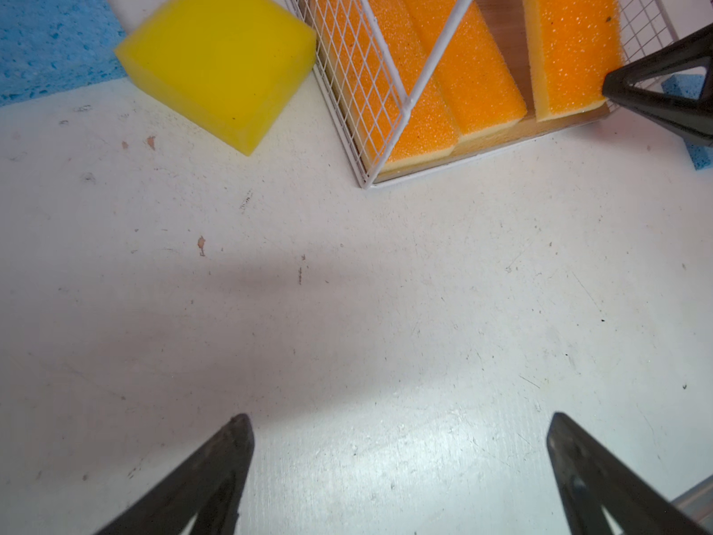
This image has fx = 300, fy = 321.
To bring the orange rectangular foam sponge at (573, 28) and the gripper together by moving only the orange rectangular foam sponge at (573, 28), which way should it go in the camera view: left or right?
Left.
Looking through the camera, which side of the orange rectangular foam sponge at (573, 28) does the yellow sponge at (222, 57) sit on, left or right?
Left.
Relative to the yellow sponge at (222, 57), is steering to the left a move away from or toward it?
Toward.
